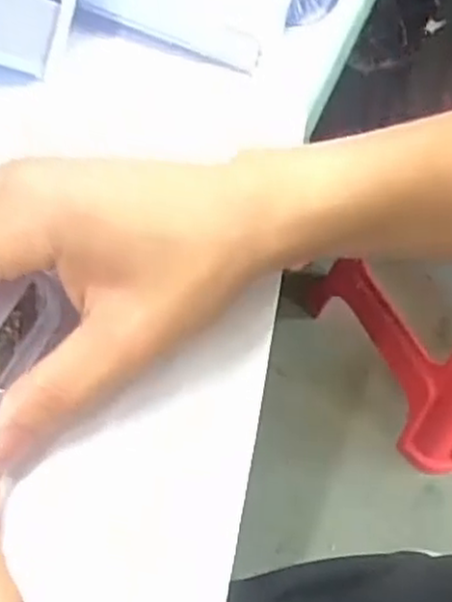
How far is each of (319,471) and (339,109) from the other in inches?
20.16

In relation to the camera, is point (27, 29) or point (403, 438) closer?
point (27, 29)

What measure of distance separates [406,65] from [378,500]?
0.573m

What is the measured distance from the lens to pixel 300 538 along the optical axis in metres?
0.982

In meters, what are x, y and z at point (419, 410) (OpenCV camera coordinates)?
(0.259, 0.150, 1.006)

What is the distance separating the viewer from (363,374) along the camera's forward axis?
105.6 centimetres

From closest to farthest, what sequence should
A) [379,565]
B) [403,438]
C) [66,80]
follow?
[379,565] → [66,80] → [403,438]

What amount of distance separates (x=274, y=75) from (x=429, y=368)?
1.588 feet

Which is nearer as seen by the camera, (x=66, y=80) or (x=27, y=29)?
(x=27, y=29)

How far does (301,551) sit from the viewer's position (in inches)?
38.33

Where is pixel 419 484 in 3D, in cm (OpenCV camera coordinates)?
(26.6, 25.3, 101.7)

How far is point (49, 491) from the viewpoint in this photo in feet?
0.797

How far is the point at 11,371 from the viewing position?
0.819ft

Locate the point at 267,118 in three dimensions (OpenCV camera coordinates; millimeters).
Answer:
(34, -149, 667)

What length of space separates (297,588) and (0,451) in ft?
0.723

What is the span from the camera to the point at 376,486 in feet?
3.328

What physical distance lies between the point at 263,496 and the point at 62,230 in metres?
0.834

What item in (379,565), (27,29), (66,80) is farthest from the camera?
(66,80)

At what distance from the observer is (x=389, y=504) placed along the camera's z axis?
3.302ft

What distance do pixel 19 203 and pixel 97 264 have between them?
2.7cm

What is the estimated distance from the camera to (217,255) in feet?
0.761

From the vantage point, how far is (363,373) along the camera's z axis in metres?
1.056
